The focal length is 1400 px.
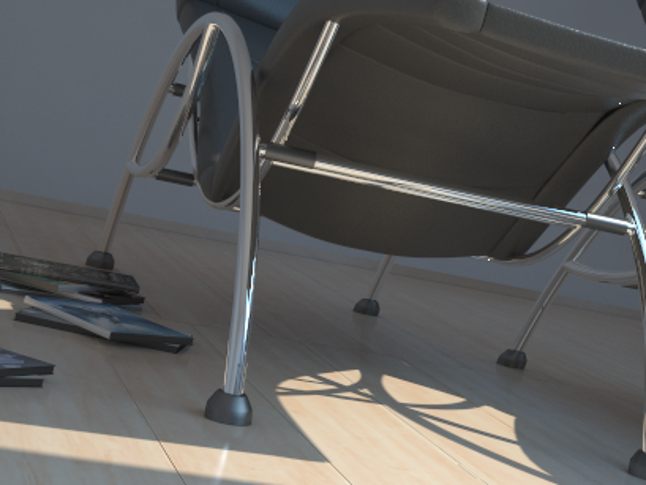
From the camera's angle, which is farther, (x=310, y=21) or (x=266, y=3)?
(x=266, y=3)

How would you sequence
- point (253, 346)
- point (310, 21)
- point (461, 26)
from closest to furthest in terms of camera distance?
point (461, 26), point (310, 21), point (253, 346)

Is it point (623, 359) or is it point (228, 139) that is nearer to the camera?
point (228, 139)

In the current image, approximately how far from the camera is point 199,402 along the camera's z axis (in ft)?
7.58

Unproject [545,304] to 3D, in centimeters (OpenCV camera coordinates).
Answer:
(55, 15, 343)

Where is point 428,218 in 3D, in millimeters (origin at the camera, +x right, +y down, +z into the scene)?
(216, -48, 2850)

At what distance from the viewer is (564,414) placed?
2939 mm

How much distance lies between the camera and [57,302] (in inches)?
113

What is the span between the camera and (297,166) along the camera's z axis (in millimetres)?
2560

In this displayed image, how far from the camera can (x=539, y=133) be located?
8.60 ft

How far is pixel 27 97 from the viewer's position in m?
5.27

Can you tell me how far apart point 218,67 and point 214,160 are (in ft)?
1.21

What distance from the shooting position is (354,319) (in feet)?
12.7

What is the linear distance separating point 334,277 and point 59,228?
3.14ft

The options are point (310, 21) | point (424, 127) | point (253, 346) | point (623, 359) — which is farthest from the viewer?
point (623, 359)

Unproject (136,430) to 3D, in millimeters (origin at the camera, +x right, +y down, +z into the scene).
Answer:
(-259, 265, 2019)

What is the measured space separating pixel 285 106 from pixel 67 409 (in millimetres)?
785

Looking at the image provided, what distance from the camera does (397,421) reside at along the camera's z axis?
2.48 metres

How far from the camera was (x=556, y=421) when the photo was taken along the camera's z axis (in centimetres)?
283

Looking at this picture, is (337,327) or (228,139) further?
(337,327)

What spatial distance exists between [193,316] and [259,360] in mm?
474

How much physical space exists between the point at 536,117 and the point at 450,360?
3.30 feet

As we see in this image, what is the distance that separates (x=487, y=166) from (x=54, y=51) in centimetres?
292
